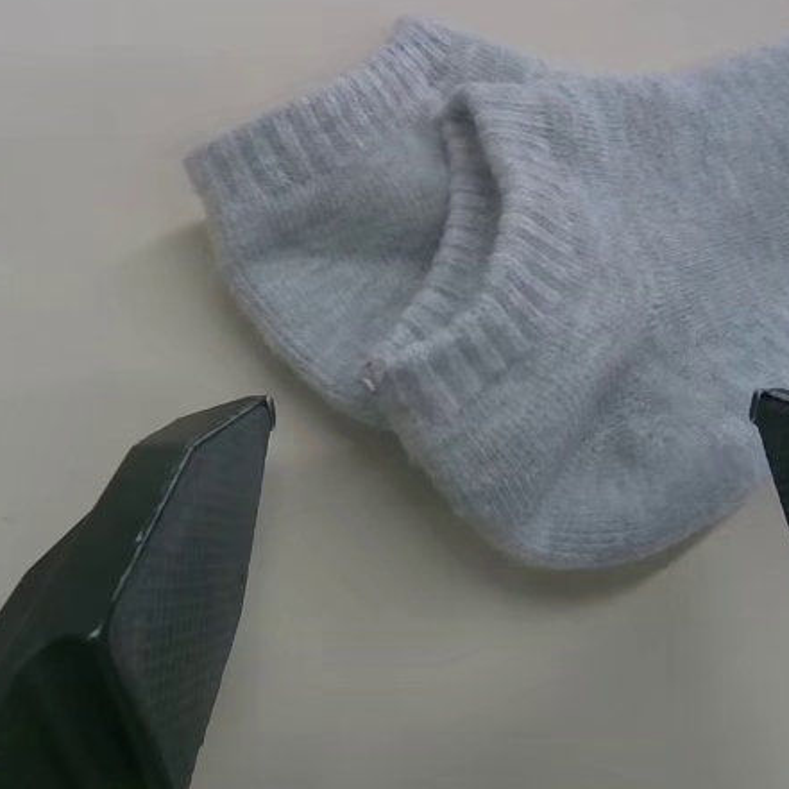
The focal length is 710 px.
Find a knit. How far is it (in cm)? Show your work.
Position in the image: (653, 247)
Edges: (593, 77), (656, 550)
Apparent size = √((656 − 593)² + (550 − 77)²) = 477 px
Actual size ≈ 7.8 cm
Depth = focal length × actual size ÷ apparent size = 710 × 7.8 ÷ 477 = 11.6 cm
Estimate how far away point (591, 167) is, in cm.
11.5
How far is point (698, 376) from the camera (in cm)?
11.4
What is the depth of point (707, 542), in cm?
11.6
